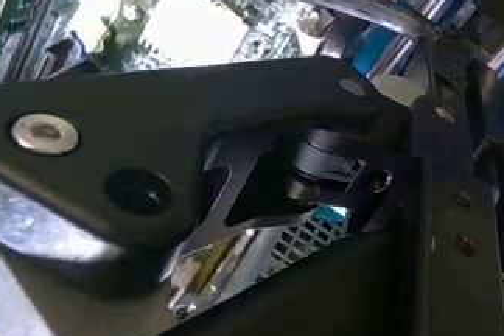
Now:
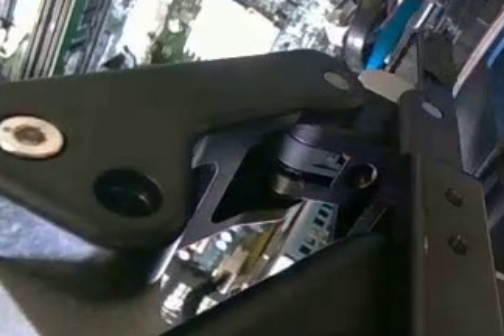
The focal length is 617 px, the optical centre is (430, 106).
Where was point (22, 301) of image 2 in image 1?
on the gripper
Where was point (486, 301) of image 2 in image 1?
on the gripper
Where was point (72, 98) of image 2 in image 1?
on the gripper
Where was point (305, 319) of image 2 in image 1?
on the gripper
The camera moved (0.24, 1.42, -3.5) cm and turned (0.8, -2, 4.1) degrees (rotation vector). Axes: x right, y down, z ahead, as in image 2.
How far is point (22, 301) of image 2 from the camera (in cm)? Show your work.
Same point in image 1: it moves with the camera, so can't triangulate
Estimated depth ≈ 6.3 cm
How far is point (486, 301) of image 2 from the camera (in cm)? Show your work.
Same point in image 1: it moves with the camera, so can't triangulate
Estimated depth ≈ 7.5 cm
